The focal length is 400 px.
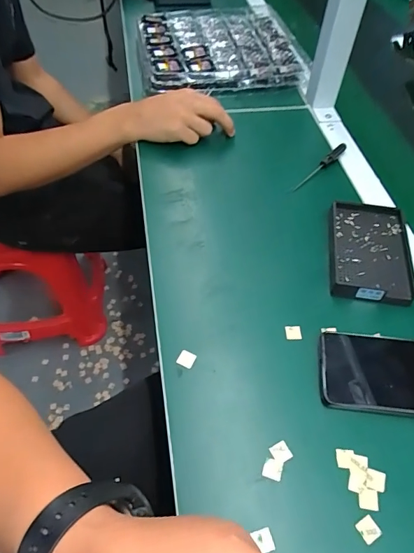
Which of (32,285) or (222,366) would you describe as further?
(32,285)

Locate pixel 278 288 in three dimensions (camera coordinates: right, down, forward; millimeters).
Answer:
(82, 14, 458)

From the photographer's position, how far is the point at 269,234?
1.659 ft

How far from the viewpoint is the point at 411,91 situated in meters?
1.427

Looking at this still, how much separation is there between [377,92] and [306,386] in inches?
39.56

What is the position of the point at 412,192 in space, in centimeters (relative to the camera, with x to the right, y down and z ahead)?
(55.3, -22.5, 106.4)

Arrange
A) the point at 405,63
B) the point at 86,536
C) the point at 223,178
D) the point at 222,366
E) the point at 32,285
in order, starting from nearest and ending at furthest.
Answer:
the point at 86,536, the point at 222,366, the point at 223,178, the point at 405,63, the point at 32,285

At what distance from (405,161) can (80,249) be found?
870 millimetres

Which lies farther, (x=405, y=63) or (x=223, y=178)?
(x=405, y=63)

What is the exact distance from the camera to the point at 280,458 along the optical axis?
34.8cm

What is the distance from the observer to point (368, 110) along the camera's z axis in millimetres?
1030

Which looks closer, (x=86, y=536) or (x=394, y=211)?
(x=86, y=536)

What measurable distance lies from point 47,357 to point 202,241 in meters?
0.850

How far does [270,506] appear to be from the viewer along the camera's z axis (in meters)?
0.326

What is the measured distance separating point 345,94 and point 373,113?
0.334 ft

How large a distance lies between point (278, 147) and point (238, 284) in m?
0.270

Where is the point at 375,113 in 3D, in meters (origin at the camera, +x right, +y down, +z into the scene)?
(0.438, -0.425, 1.034)

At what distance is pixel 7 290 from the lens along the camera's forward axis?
1357 mm

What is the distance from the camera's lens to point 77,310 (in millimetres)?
1089

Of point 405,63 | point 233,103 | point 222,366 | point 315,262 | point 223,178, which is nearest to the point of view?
point 222,366

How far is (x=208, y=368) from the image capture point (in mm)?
398

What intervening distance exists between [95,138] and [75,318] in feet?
2.059

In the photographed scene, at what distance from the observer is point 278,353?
411mm
